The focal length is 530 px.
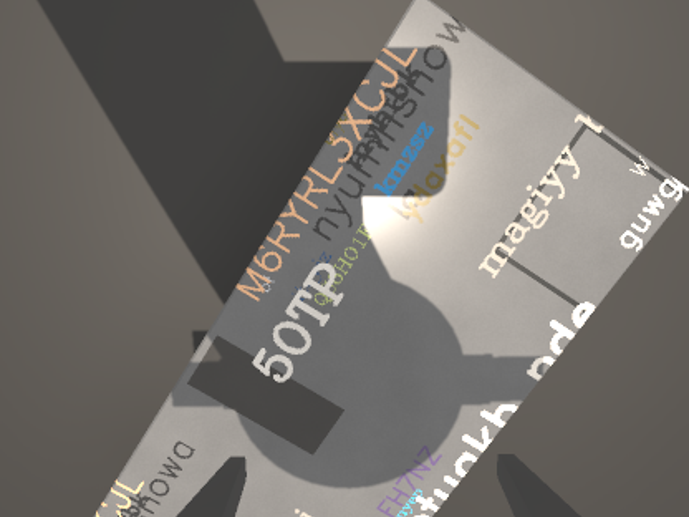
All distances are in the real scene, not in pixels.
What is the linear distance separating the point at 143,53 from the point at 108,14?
0.02m

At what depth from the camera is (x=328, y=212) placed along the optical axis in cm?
17.2

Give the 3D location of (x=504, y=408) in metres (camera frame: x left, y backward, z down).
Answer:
(-0.057, -0.186, 0.053)

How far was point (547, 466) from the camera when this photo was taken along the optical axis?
229mm

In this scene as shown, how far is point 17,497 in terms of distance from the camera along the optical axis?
9.10 inches

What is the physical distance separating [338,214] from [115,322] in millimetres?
108

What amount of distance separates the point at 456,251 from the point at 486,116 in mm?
43

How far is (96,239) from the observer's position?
0.21 m

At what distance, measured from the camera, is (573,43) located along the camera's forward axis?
195 mm

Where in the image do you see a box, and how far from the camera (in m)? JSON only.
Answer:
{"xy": [393, 315], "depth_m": 0.179}

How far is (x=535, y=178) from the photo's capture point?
0.17 meters

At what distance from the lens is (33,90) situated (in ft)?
0.65

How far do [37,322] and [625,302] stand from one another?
238 mm

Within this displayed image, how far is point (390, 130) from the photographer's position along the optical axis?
0.549 feet

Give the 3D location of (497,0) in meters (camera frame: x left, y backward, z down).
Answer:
(-0.054, -0.192, -0.091)
